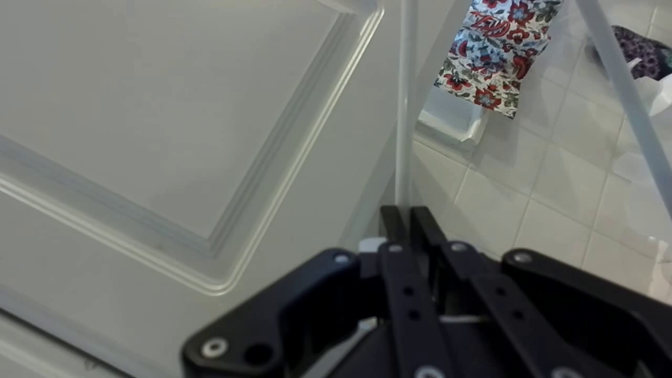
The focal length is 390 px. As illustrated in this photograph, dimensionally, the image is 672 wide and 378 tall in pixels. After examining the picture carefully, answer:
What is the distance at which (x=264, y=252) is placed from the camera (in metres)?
0.254

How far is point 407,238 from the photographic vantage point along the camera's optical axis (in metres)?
0.142

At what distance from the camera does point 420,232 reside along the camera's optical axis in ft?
0.490

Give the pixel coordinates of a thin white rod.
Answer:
(405,104)

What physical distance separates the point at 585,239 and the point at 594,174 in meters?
0.117

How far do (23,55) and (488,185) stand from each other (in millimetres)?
596

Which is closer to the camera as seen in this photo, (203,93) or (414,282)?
(414,282)

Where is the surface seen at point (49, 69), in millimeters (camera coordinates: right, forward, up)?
(-198, 265, 83)

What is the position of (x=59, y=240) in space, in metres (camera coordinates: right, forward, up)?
(-0.174, 0.240, -0.032)

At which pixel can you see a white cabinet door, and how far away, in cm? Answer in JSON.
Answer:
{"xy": [157, 104], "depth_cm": 26.9}

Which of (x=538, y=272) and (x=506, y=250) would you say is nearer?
(x=538, y=272)

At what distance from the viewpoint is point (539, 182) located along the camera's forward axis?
0.643 meters

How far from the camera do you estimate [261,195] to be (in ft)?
0.864

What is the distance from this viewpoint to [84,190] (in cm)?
24.9

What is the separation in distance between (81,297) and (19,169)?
0.307ft

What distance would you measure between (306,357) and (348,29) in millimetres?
263

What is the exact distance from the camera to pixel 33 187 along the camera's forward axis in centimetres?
24.6

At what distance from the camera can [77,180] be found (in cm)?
25.0

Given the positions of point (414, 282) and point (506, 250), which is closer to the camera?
point (414, 282)
